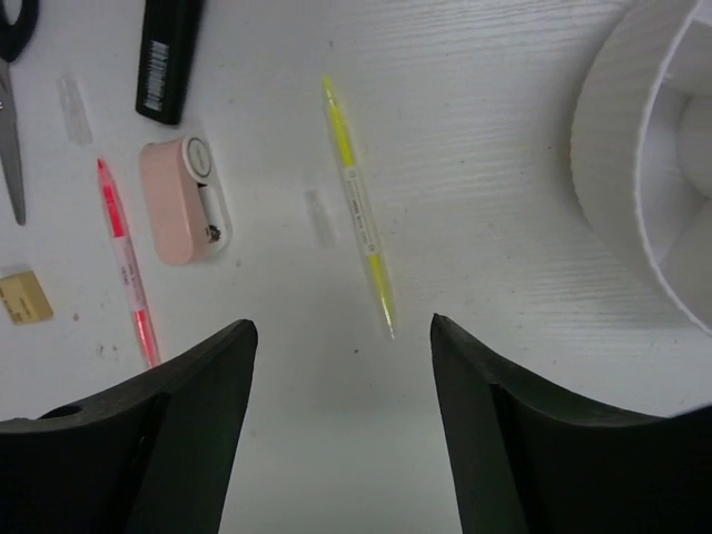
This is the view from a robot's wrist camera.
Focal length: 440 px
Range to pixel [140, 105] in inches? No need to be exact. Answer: 9 inches
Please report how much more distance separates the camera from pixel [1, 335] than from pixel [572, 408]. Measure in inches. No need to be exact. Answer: 9 inches
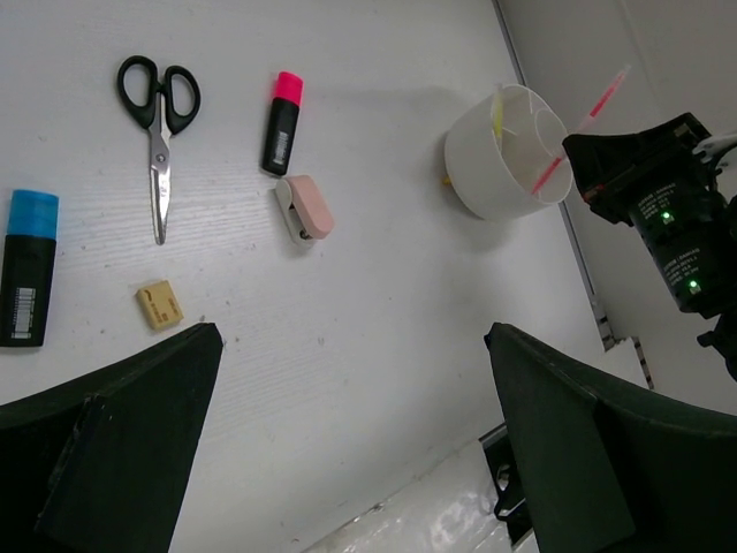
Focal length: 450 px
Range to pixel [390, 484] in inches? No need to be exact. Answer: 17 inches
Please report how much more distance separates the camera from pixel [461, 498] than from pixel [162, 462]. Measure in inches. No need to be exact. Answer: 14 inches
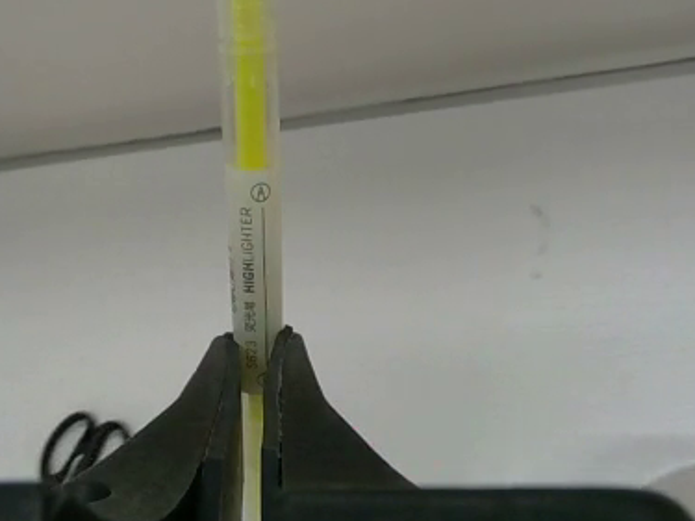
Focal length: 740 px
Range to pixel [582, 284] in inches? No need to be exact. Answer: 18 inches
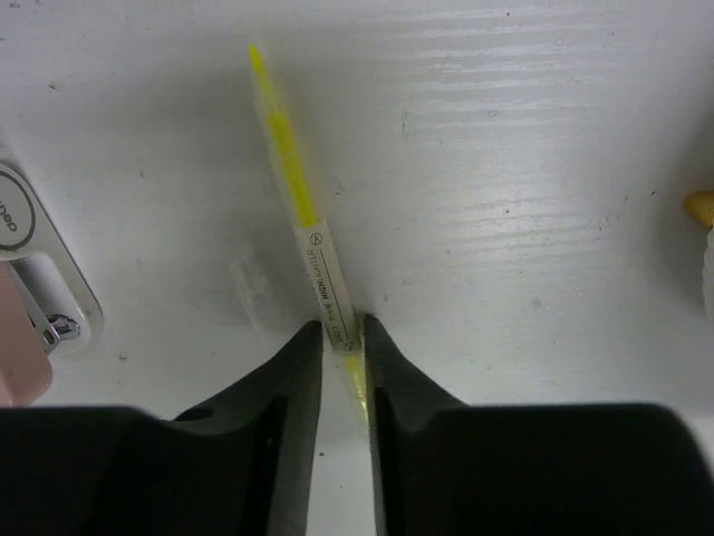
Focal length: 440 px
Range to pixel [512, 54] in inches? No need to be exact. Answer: 4 inches
